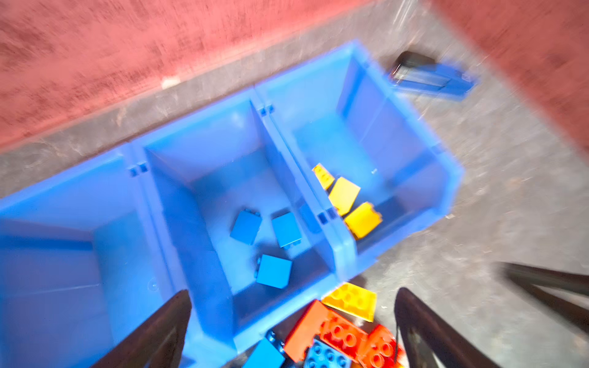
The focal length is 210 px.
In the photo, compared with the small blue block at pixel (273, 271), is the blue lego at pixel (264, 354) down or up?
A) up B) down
B) down

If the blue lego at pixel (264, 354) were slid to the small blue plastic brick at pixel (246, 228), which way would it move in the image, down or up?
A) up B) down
A) up

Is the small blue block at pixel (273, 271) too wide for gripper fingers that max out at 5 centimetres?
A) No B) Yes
A) No

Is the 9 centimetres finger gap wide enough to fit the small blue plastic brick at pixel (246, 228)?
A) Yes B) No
A) Yes

